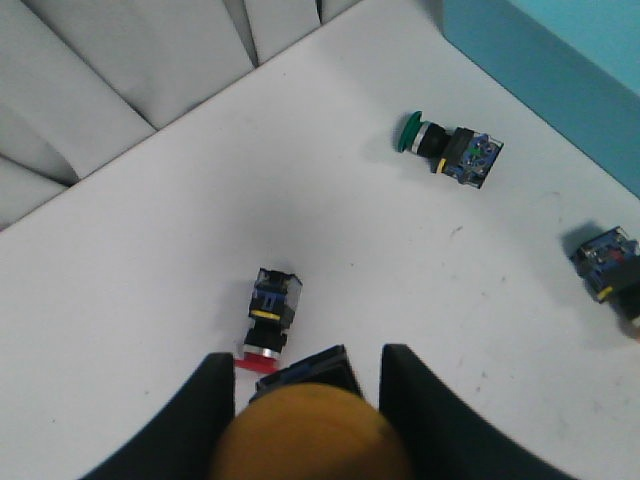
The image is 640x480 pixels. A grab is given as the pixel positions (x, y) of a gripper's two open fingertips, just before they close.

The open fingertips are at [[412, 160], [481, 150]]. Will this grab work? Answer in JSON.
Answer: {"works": false, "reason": "finger_hits_object"}

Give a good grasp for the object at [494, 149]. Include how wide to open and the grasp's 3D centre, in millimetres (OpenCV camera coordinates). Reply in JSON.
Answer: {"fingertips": [[434, 185], [452, 125]], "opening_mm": 57, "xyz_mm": [104, -53, 414]}

